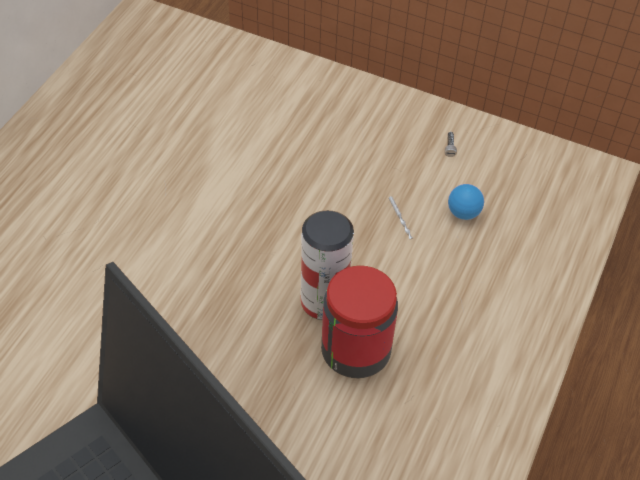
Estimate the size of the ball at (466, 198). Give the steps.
Real size ≈ 4.1 cm
Opposite edges: (466, 184), (466, 219)
Size in pixels = 219 - 184 = 35 px
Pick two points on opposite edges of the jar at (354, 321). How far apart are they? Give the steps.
Real size ≈ 7.2 cm
Opposite edges: (323, 320), (395, 323)
Size in pixels = √((395 - 323)² + (323 - 320)²) = 72 px
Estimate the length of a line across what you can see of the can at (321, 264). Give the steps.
Real size ≈ 5.1 cm
Opposite edges: (301, 263), (350, 266)
Size in pixels = √((350 - 301)² + (266 - 263)²) = 49 px
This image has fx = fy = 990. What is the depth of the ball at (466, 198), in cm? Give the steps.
Depth = focal length · real size / size in pixels = 990 · 4.1 / 35 = 116.0 cm
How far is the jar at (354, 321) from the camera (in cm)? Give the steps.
Depth = focal length · real size / size in pixels = 990 · 7.2 / 72 = 99.0 cm
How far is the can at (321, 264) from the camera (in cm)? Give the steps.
Depth = focal length · real size / size in pixels = 990 · 5.1 / 49 = 103.0 cm
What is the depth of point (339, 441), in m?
1.01
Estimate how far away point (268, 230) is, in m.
1.17
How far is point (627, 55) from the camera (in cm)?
152.2
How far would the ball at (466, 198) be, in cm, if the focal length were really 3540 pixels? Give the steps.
Depth = focal length · real size / size in pixels = 3540 · 4.1 / 35 = 414.7 cm
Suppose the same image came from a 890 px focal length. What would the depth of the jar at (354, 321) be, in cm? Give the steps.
Depth = focal length · real size / size in pixels = 890 · 7.2 / 72 = 89.0 cm
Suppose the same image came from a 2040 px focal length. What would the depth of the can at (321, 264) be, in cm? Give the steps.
Depth = focal length · real size / size in pixels = 2040 · 5.1 / 49 = 212.3 cm
